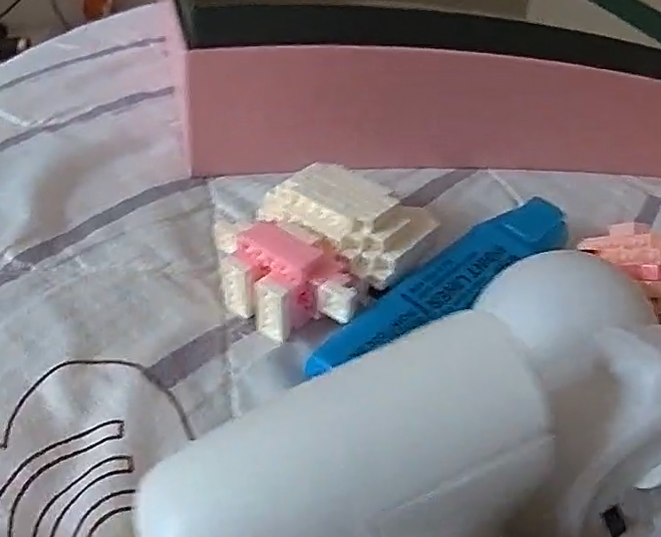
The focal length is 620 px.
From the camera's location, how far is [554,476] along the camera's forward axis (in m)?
0.086

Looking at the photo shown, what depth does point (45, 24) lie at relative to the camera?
1167mm

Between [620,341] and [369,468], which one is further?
[620,341]

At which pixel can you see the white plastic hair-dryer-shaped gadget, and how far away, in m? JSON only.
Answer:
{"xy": [427, 474], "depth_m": 0.070}

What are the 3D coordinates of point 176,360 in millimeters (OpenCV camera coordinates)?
(-35, 21, 136)

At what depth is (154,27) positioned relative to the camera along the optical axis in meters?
0.333

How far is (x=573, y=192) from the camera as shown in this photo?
0.757 feet

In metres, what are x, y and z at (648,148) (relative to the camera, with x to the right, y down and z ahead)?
(0.144, -0.057, 0.249)

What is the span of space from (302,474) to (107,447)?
2.51 inches

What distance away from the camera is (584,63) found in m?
0.217

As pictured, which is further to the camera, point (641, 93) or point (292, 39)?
point (641, 93)

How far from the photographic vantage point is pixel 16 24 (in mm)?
1142

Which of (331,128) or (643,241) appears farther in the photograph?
(331,128)

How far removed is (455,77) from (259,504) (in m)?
0.178

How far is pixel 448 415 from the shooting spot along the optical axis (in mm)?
73

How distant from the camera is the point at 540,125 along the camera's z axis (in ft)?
0.752

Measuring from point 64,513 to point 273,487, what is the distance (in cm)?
5.9

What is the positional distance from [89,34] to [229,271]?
245 mm
